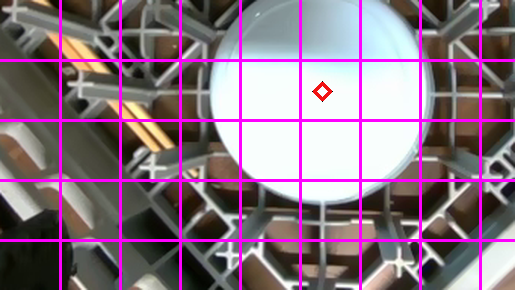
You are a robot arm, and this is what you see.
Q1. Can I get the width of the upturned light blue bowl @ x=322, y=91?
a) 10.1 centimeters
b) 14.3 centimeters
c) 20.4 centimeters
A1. a)

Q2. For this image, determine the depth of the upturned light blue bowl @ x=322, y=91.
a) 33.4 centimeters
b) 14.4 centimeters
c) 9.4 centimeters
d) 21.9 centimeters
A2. d)

